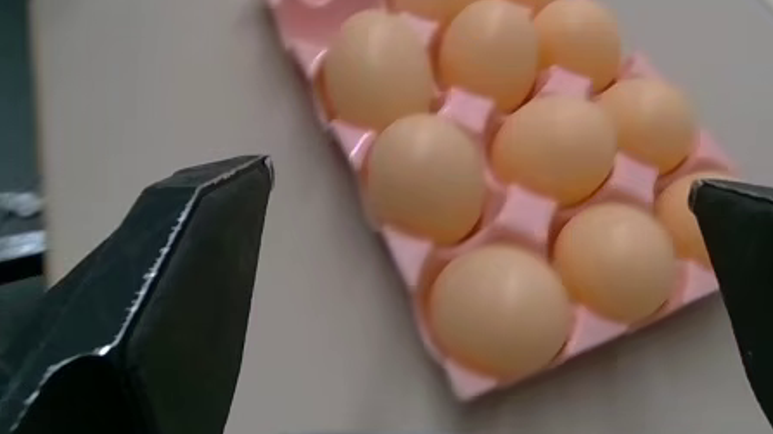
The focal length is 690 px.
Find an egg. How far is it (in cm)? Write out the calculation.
Position in the image: (498, 306)
Edge pixels: (450, 263), (549, 362)
Size in the image = sqrt((549 - 450)^2 + (362 - 263)^2) = 140 px
Actual size: about 4.0 cm
Distance from the camera = focal length * actual size / size in the image = 690 * 4.0 / 140 = 19.7 cm
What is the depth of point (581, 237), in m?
0.215
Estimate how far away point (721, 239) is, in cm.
9.5
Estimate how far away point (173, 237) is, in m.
0.067
